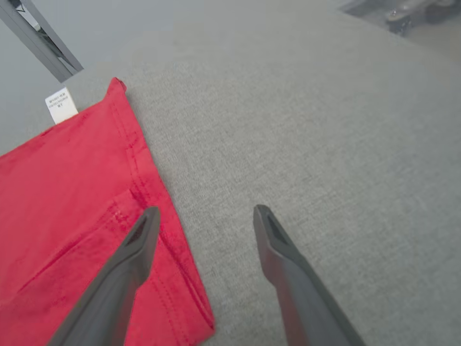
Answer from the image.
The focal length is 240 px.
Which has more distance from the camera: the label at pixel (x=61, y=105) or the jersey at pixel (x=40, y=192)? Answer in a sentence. Comparing the jersey at pixel (x=40, y=192) with the label at pixel (x=61, y=105), the object at greater depth is the label.
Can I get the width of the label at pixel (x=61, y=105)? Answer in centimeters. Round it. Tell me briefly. The label at pixel (x=61, y=105) has a width of 3 centimetres.
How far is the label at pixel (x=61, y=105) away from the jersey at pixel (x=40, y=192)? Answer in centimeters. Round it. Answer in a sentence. A string stretched from the label at pixel (x=61, y=105) to the jersey at pixel (x=40, y=192) would measure 9 centimetres.
